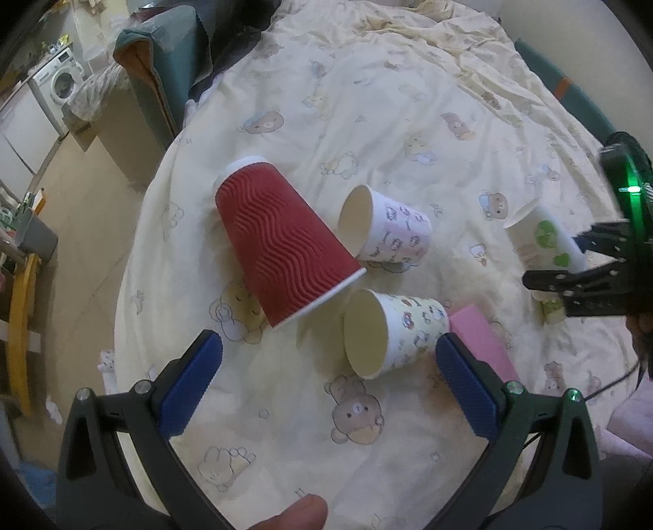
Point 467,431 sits 18.4 centimetres from the camera.
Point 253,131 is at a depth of 26.1 centimetres.
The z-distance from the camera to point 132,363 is 16.5 centimetres.
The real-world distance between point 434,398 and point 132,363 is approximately 28.8 centimetres.
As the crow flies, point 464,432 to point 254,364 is 22.2 centimetres.
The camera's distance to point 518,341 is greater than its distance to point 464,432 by 4.5 centimetres.
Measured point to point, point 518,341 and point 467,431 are 12.6 centimetres apart.
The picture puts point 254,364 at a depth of 20.3 centimetres.
